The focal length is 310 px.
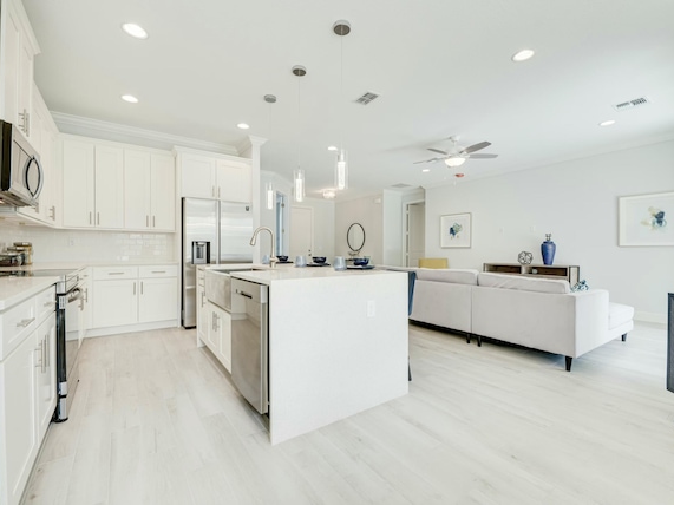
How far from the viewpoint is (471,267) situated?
22.2 ft

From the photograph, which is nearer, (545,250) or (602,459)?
(602,459)

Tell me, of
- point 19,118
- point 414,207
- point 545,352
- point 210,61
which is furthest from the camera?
point 414,207

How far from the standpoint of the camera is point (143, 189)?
4.18 metres

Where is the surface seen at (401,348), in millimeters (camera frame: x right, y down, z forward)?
(488, 721, 2314)

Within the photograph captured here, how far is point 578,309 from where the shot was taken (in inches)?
108

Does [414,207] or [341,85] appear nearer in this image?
[341,85]

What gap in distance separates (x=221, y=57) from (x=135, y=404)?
111 inches

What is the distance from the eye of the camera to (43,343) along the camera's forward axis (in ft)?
5.40

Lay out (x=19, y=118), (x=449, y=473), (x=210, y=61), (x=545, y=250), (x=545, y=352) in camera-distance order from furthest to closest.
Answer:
(x=545, y=250) → (x=545, y=352) → (x=210, y=61) → (x=19, y=118) → (x=449, y=473)

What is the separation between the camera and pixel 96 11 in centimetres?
214

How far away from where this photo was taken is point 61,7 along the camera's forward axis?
2.12 meters

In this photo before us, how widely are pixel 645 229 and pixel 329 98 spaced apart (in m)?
4.99

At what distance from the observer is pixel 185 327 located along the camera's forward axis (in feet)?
13.8

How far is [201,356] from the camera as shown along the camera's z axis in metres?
3.17

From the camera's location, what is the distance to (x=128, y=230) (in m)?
4.09

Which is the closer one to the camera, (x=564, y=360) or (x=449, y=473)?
(x=449, y=473)

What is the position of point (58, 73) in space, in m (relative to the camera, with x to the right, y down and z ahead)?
(-2.64, -1.70, 2.93)

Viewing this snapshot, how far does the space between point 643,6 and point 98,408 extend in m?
4.56

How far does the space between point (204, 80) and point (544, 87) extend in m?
3.39

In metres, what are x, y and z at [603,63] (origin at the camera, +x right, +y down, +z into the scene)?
(2.31, -1.64, 2.67)

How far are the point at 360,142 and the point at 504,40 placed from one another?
251 centimetres

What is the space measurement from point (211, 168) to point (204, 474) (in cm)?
394
